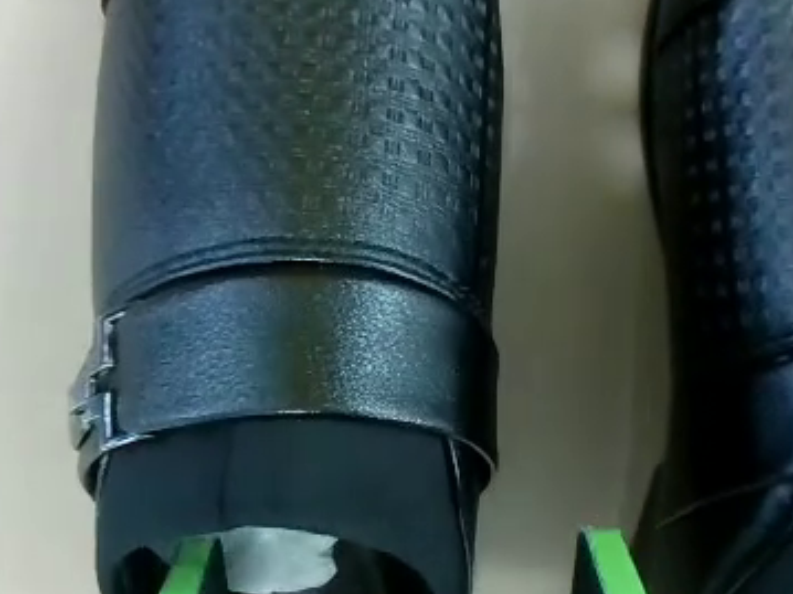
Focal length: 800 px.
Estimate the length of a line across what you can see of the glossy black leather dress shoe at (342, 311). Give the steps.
True size: about 6.9 cm
Edges: (95, 307), (488, 314)
Size in the image = sqrt((488 - 95)^2 + (314 - 307)^2) = 393 px
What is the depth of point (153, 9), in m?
0.135
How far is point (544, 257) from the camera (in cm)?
19.7
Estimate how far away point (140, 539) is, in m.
0.119
